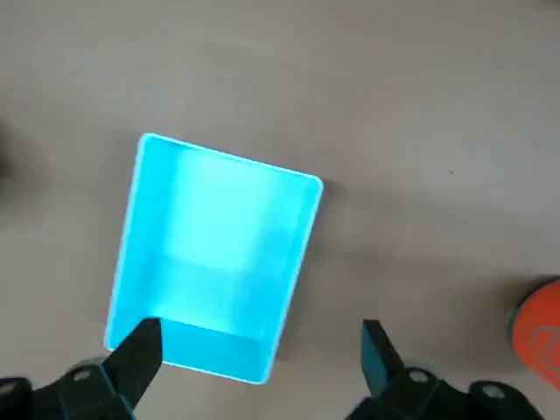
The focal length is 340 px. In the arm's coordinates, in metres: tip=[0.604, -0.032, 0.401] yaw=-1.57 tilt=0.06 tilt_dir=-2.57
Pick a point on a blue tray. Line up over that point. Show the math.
Blue tray: pixel (219, 223)
Where the gripper would land: (273, 203)
Offset right in the picture ≈ -0.090 m
Offset up in the picture ≈ -0.034 m
Picture right, in the arm's axes = (cos(yaw), sin(yaw)) = (cos(-1.57), sin(-1.57)) = (0.001, -1.000)
Picture up, in the arm's axes = (-sin(yaw), cos(yaw)) = (1.000, 0.001)
Move = offset right · picture right + offset up · picture up = -0.090 · (0.001, -1.000) + (-0.034) · (1.000, 0.001) = (-0.034, 0.090) m
Goal = tip + move = (0.604, -0.032) + (-0.034, 0.090) = (0.570, 0.058) m
Length of the move = √((-0.034)² + 0.090²) = 0.096 m
Lined up to begin with (within 0.02 m)? 0.096 ≥ 0.02, so no
